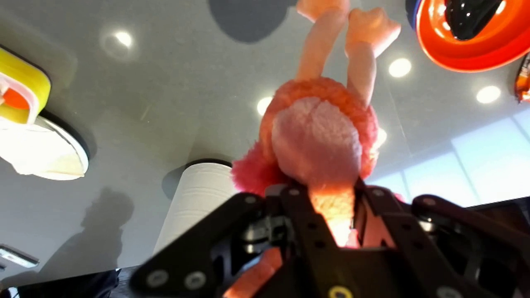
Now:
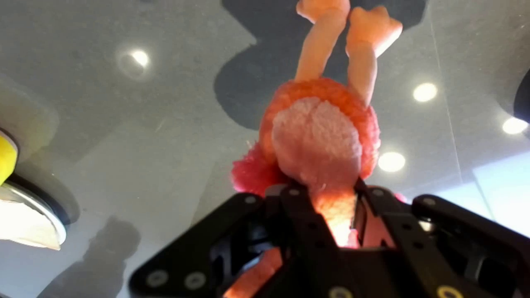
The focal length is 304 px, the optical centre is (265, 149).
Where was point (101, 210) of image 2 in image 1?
[117, 139]
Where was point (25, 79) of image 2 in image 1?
[61, 18]
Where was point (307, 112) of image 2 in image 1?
moved
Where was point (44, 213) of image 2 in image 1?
[70, 143]
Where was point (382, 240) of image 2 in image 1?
on the gripper
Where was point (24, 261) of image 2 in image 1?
[44, 206]
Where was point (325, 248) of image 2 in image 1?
on the gripper
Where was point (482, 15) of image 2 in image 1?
out of view
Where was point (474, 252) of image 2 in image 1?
on the gripper
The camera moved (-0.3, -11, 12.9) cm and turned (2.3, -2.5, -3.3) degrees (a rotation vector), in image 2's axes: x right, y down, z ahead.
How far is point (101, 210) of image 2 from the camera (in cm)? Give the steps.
Match in image 1: (117, 139)
Lens distortion: small
With the camera's turn undone = (117, 139) rotated by (-2.3, 2.5, 3.3) degrees = (134, 143)
Parallax in y = 143 - 210 = -67 px
Pixels from centre = 143 - 149 = -6 px
Depth = (focal length * move down - pixels from centre * move ahead) / parallax = (304 * (-11) - (-6) * 12.9) / (-67) = (-3344 - (-77.4)) / (-67) = -3266.6 / (-67) = 48.8 cm
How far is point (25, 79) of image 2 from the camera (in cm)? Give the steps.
Match in image 1: (61, 18)
Lens distortion: small
With the camera's turn undone = (61, 18) rotated by (-2.3, 2.5, 3.3) degrees = (90, 25)
Parallax in x = 90 - 25 = 65 px
Pixels from centre = 90 - 265 = -175 px
Depth = (focal length * move right - pixels from centre * move ahead) / parallax = (304 * (-0.3) - (-175) * 12.9) / 65 = (-91.2 - (-2257.5)) / 65 = 2166.3 / 65 = 33.3 cm
